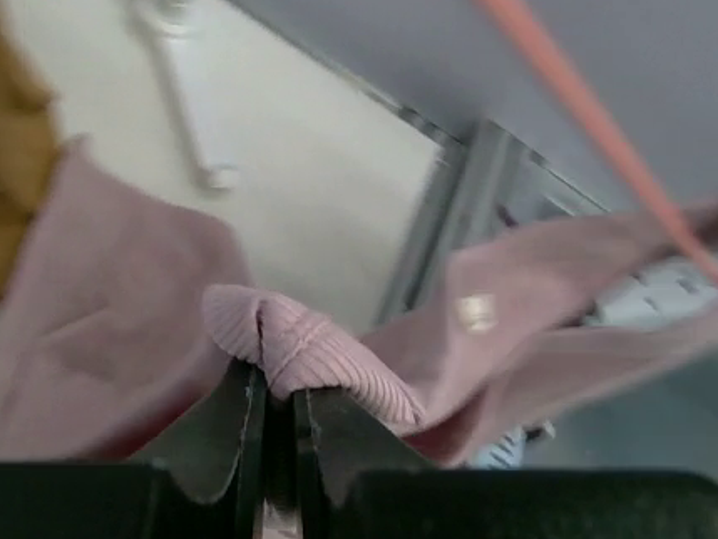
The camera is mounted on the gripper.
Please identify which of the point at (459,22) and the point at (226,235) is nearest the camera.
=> The point at (226,235).
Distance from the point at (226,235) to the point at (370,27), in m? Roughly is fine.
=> 0.34 m.
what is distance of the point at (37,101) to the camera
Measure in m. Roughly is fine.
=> 0.39 m.
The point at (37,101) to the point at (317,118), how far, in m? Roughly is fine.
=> 0.29 m.
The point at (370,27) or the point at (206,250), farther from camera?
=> The point at (370,27).
